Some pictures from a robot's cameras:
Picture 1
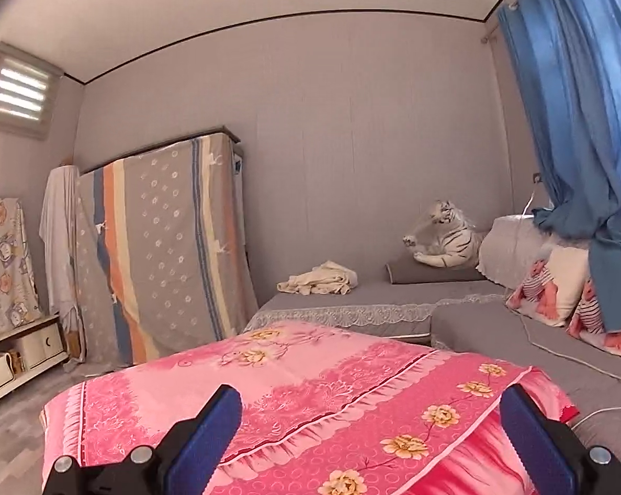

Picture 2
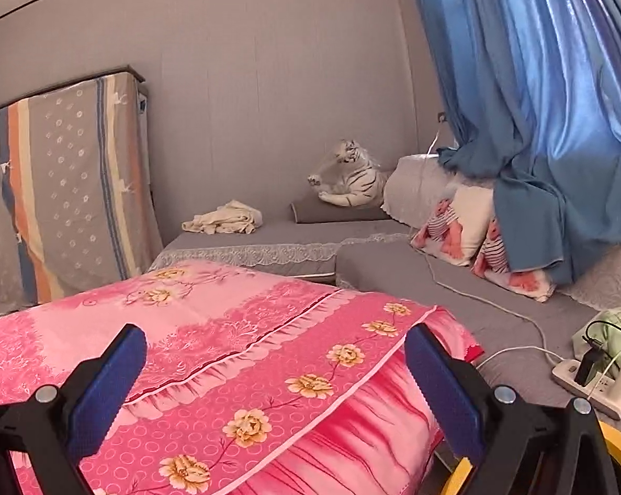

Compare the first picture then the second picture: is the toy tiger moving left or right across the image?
left
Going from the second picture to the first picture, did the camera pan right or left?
left
